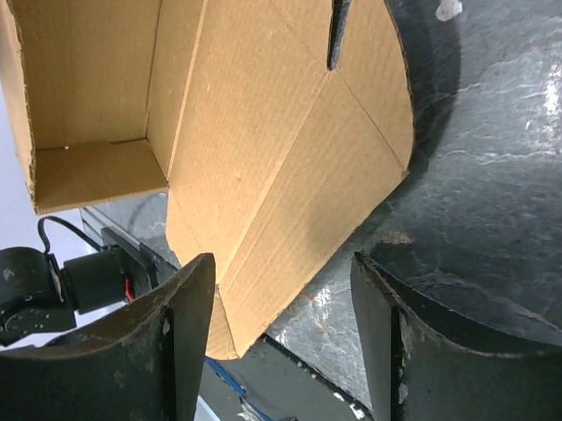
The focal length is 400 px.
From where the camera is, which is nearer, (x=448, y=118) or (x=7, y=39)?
(x=448, y=118)

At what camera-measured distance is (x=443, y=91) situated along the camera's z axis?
0.357 feet

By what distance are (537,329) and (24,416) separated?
0.113 metres

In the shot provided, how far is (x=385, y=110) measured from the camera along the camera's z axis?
0.123m

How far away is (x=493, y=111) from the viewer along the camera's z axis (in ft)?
0.325

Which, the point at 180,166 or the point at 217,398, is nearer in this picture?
the point at 180,166

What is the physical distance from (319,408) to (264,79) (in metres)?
0.161

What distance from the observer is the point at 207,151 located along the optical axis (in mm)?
235

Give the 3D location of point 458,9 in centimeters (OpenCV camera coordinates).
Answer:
(4.5, -5.1, 10.0)

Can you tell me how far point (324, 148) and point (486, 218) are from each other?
6.5 cm

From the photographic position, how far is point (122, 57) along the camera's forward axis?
0.829ft

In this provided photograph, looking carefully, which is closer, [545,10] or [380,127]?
[545,10]

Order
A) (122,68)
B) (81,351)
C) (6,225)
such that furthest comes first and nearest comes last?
(6,225) → (122,68) → (81,351)

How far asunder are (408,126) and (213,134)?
13.3 cm

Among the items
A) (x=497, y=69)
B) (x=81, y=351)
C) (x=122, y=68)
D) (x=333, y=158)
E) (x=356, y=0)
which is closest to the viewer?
(x=81, y=351)

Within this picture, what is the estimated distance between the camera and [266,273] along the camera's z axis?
8.21 inches

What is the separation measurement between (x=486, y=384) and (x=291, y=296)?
0.143 meters

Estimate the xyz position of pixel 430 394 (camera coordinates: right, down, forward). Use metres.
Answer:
(0.027, 0.033, 0.071)

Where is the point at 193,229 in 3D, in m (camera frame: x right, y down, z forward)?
(-0.061, 0.013, 0.280)

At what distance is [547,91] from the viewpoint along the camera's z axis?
0.088 metres

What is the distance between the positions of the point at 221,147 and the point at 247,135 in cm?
3.0

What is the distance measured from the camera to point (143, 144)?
0.312 metres

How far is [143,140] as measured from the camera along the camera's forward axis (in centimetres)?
31.4
